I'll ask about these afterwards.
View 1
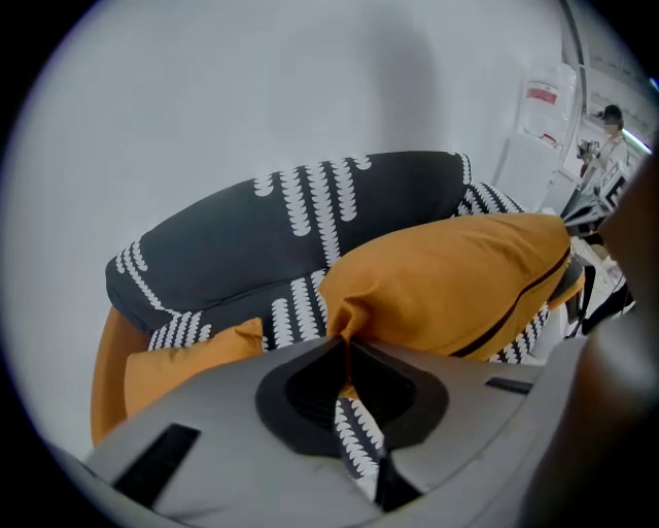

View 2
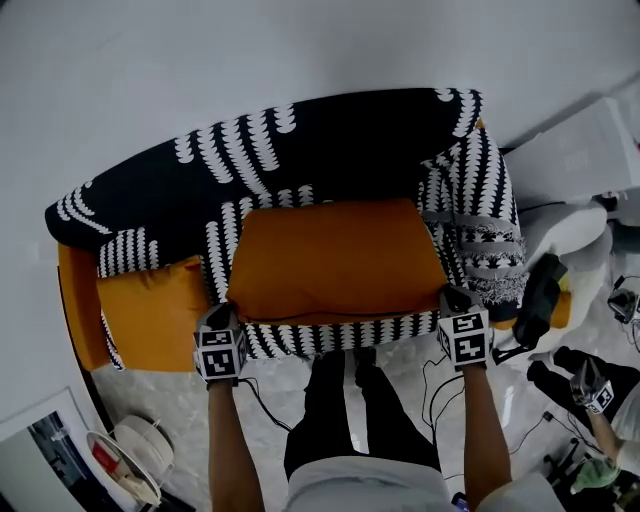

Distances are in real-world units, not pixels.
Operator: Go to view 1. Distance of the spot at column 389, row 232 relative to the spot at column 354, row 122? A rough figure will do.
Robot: About 32cm
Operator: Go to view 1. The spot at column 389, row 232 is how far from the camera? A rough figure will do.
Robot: About 46cm
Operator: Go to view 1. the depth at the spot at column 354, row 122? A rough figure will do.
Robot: About 30cm
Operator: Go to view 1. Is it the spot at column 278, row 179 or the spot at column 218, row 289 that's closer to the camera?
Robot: The spot at column 278, row 179
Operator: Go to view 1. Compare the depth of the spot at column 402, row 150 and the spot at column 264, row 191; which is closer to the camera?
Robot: The spot at column 264, row 191
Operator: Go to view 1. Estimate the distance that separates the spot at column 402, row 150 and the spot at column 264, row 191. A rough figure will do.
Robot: About 40cm
